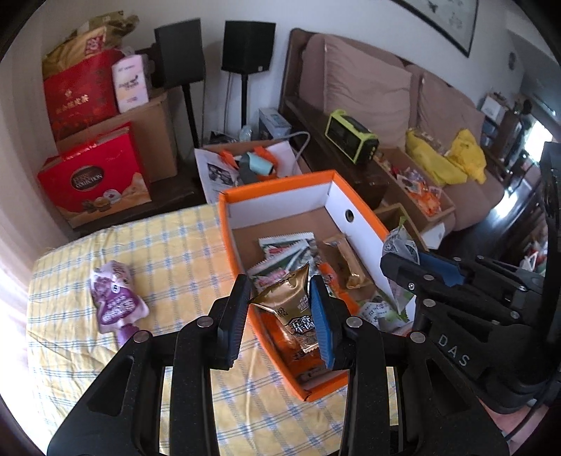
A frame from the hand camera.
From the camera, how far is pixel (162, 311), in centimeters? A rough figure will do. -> approximately 23 centimeters
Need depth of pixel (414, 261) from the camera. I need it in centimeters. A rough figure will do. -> approximately 14 centimeters
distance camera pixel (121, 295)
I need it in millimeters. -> approximately 210 millimeters
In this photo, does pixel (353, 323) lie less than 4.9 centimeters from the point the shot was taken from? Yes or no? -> no
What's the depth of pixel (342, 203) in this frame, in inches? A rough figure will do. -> approximately 12 inches
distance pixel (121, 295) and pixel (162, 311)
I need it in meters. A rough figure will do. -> approximately 0.06 meters
